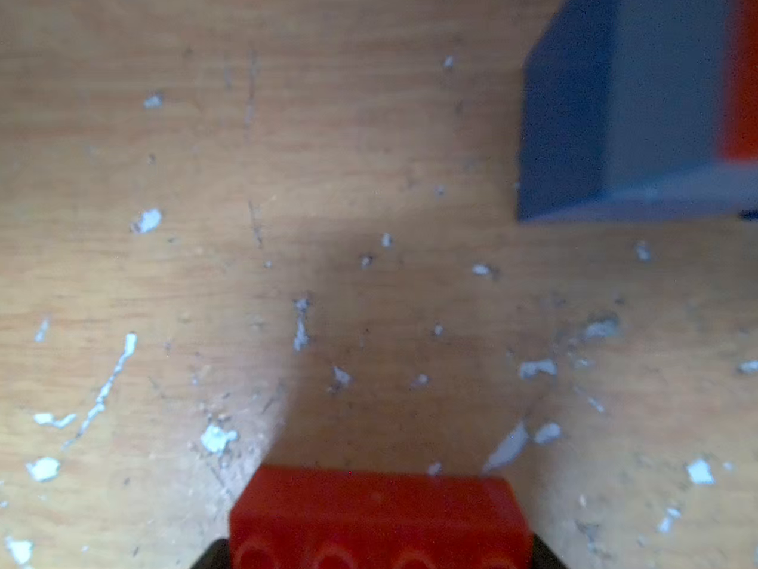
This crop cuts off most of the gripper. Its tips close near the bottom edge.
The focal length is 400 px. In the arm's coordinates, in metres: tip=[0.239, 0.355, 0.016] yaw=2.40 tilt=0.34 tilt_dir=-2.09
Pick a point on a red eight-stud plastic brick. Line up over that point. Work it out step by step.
Red eight-stud plastic brick: at (383, 565)
Where the gripper would land: (367, 559)
Gap right in the picture ≈ 0.004 m
Gap up in the picture ≈ 0.010 m
Picture right, in the arm's axes = (cos(yaw), sin(yaw)) = (cos(2.40), sin(2.40)) = (-0.737, 0.675)
Picture up, in the arm's axes = (-sin(yaw), cos(yaw)) = (-0.675, -0.737)
Move = gap right × picture right + gap up × picture up = 0.004 × (-0.737, 0.675) + 0.010 × (-0.675, -0.737) = (-0.010, -0.005) m
Target = tip + move = (0.239, 0.355) + (-0.010, -0.005) = (0.229, 0.350) m
Distance to move = √((-0.010)² + (-0.005)²) = 0.011 m
Lined up to begin with (within 0.02 m)? 0.011 < 0.02, so yes
